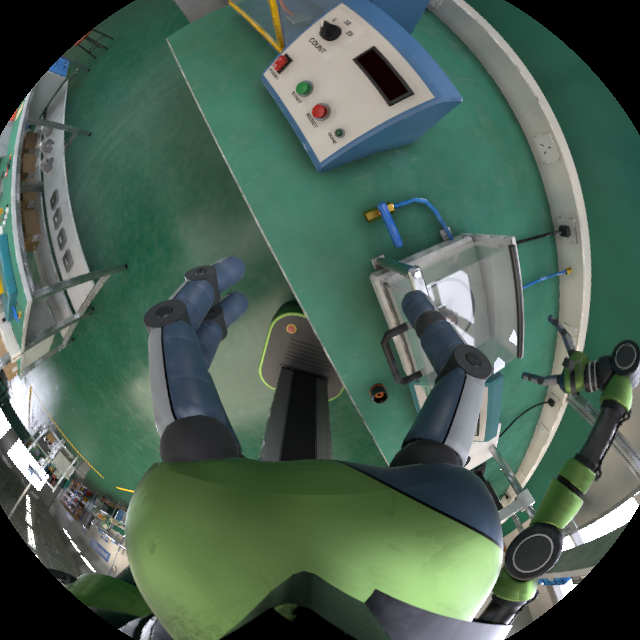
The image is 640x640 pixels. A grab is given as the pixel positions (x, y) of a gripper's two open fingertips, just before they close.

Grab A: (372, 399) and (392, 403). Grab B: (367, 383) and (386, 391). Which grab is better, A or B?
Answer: B

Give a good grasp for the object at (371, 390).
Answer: [[365, 384], [388, 390]]

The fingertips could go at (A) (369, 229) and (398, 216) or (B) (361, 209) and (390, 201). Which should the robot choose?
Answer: A

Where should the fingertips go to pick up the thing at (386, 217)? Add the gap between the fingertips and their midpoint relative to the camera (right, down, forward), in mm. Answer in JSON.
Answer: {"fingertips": [[370, 231], [397, 216]], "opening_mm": 55, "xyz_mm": [104, -155, 327]}

